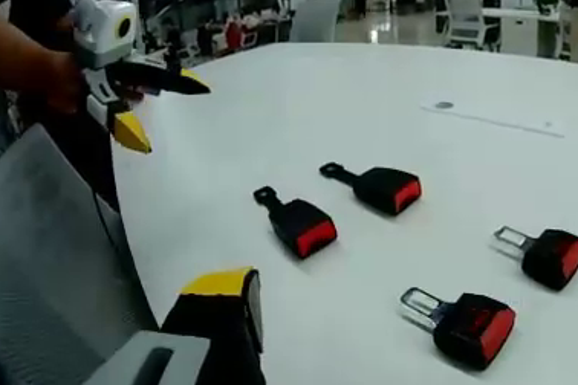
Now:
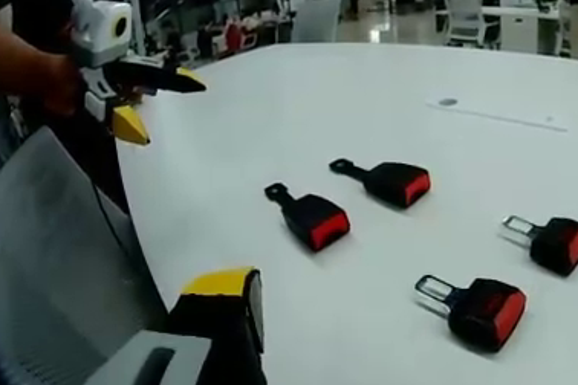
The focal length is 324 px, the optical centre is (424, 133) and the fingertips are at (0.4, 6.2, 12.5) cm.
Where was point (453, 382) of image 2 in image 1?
out of view
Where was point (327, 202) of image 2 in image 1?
[315, 208]
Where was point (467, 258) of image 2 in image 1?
[455, 270]
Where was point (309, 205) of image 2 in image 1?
[297, 211]
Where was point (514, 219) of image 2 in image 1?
[506, 230]
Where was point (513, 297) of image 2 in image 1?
[501, 314]
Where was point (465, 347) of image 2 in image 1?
[451, 364]
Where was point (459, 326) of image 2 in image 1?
[445, 342]
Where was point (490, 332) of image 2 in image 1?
[476, 350]
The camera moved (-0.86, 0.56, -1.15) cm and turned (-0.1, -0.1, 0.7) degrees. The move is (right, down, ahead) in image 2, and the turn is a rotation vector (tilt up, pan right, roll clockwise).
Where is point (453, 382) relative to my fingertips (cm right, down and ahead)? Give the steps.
Same point in image 1: out of view, so can't triangulate
Depth by eye ≈ 17.4 cm
Right of the camera ≈ 2.0 cm
Down from the camera ≈ 17.3 cm
From the fingertips = (right, down, depth) - fingertips = (2.0, 17.3, 17.4) - (0.4, 6.2, 12.5) = (1.6, 11.1, 4.9) cm
If I closed now, would that point be between the fingertips? no
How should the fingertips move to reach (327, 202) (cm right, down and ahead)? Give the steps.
Same point in image 1: (315, 208)
Lens distortion: too large to triangulate
Depth by eye ≈ 33.6 cm
Right of the camera ≈ -10.5 cm
Down from the camera ≈ 7.5 cm
From the fingertips = (right, down, depth) - fingertips = (-10.5, 7.5, 33.6) - (0.4, 6.2, 12.5) = (-10.9, 1.3, 21.1) cm
If I closed now, would that point be between the fingertips? no
